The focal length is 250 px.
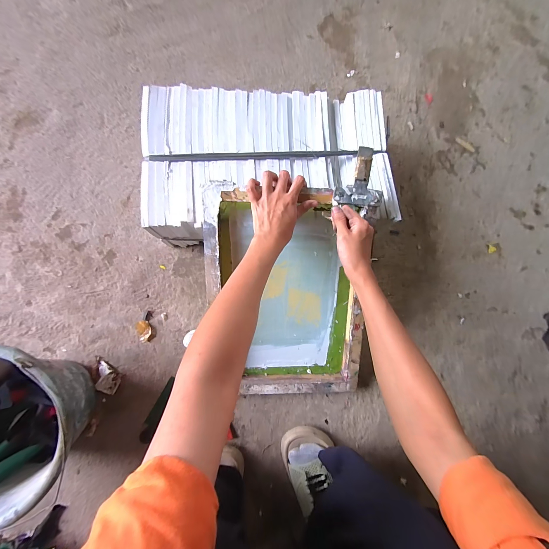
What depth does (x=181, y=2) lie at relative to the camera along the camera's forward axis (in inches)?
26.16

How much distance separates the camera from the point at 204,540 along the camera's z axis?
15.3cm

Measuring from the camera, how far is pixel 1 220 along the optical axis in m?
0.540

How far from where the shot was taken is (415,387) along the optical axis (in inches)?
11.36

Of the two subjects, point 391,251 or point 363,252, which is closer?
point 363,252

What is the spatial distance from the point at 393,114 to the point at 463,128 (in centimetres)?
19.2

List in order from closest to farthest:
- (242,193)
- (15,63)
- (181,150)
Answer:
(242,193), (181,150), (15,63)

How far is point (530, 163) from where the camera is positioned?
0.650 metres

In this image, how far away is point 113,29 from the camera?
0.634 m

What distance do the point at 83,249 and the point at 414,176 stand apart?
2.628ft

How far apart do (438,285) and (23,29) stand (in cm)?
119.5

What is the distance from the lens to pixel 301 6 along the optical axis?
2.239 feet

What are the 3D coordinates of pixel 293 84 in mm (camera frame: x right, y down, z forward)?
(49, -496, 650)

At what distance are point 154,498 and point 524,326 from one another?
80.0 centimetres

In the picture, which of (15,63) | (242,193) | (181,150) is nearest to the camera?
(242,193)

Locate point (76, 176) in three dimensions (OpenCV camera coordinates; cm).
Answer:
(-45.1, -22.3, 56.8)

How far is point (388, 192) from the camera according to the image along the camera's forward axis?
1.521 ft

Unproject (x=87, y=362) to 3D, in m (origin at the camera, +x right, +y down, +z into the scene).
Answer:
(-0.387, 0.182, 0.515)

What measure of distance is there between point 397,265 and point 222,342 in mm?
498

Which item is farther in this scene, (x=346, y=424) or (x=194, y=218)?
(x=346, y=424)

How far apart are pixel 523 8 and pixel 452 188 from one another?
619 mm

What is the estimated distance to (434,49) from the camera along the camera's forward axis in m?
0.689

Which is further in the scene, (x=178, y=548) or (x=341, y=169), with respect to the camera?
(x=341, y=169)
